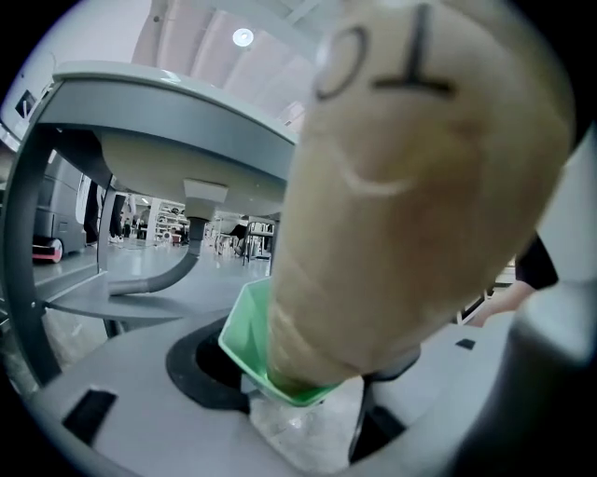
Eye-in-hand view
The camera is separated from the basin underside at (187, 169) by 177mm.
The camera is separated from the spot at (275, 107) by 3770mm.
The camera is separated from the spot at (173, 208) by 4027mm.
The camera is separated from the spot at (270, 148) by 201mm.
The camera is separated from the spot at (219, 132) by 147mm.
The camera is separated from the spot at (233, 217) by 2387mm.
